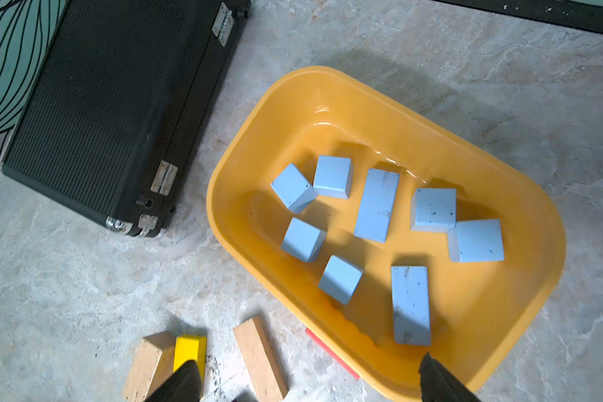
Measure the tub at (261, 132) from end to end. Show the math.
True size ≈ 24.5 cm
Edges: (236, 135), (523, 333)
Size in pixels = √((523 - 236)² + (333 - 135)²) = 349 px
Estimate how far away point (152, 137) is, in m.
0.254
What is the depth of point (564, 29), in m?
0.232
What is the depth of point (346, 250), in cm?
25.2
